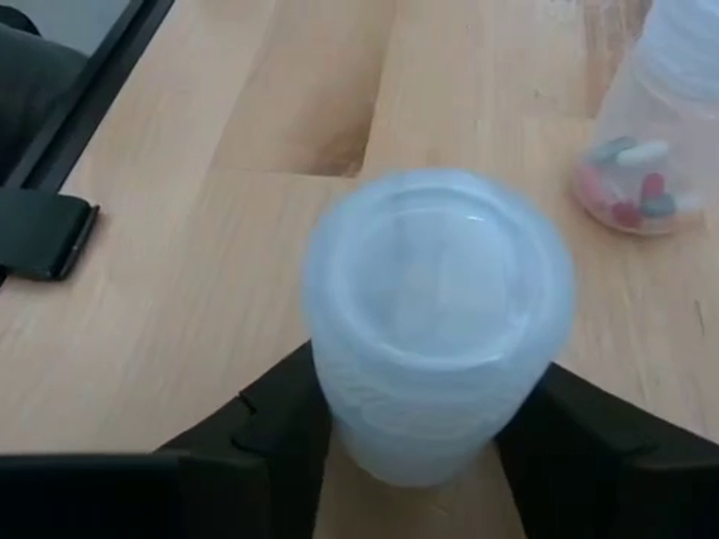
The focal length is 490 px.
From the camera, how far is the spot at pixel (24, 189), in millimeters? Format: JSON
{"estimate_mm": 139}

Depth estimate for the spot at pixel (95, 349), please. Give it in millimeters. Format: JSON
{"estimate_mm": 120}

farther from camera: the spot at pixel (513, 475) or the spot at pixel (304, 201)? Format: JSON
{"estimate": "spot at pixel (304, 201)"}

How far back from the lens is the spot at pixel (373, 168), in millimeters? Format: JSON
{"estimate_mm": 146}

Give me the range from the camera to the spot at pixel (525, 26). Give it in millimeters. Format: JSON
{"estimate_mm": 178}

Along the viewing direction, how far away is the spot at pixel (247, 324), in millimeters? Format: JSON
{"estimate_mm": 121}

